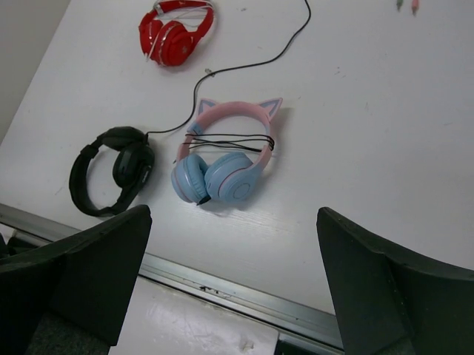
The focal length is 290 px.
Question: Tell me the distance from the viewpoint to the earcup at (188, 173). I need it in m. A rough figure will do. Just the number.
Answer: 0.47

Question: left or right of the jaws: the pink-and-blue cat-ear headphones
Answer: left

Question: By how much, and which way, is the earcup at (188, 173) off to the side of the gripper, in m? A rough figure will do.
Answer: 0.08 to the left

Question: how much further does the gripper need to advance to be level with the pink-and-blue cat-ear headphones
I need it in m. A rough figure will do. Just the number.
Answer: 0.20

